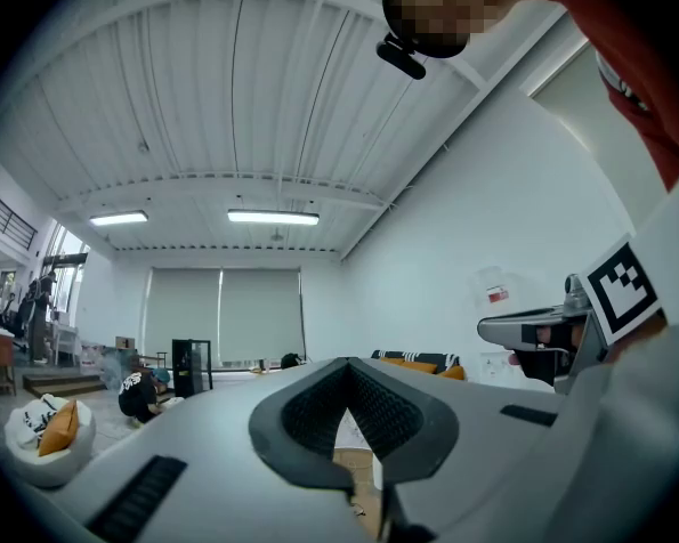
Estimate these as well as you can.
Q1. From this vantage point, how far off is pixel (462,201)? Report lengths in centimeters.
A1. ~135.6 cm.

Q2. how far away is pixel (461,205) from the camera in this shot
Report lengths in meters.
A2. ~1.376 m.

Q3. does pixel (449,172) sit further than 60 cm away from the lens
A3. Yep.

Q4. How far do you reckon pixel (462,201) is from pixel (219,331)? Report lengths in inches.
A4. ~164.1 in.

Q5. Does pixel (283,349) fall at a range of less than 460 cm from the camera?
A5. Yep.

